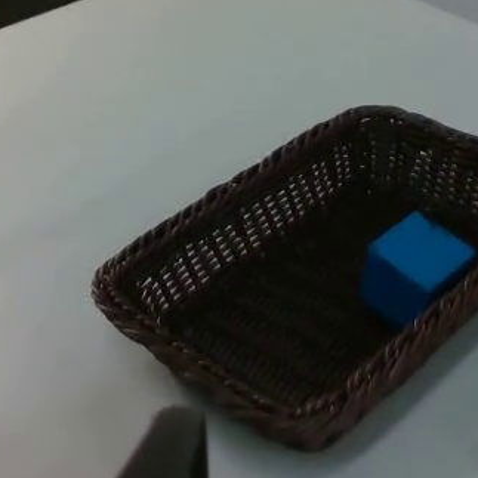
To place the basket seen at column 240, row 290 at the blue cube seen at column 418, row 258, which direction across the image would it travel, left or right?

Right

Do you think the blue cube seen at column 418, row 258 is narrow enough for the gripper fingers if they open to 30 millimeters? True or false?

False

